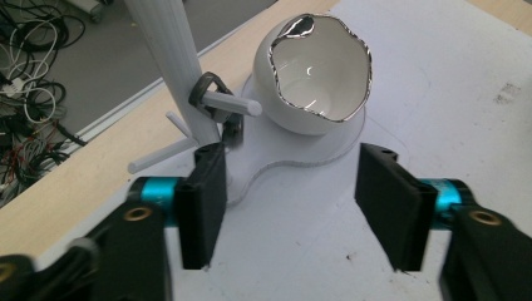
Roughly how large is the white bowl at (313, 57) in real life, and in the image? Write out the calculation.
Real size ~ 13.7 cm
Opposite edges: (268, 116), (352, 33)
Size in pixels = sqrt((352 - 268)**2 + (116 - 33)**2) = 118 px
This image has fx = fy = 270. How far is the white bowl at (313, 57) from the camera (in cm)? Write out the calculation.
Distance = focal length * real size / size in pixels = 270 * 13.7 / 118 = 31.3 cm
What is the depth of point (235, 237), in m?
0.302
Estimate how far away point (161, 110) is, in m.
0.382
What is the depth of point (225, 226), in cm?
30.6
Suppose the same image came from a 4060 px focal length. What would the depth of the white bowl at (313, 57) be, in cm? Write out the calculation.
Distance = focal length * real size / size in pixels = 4060 * 13.7 / 118 = 471.4 cm
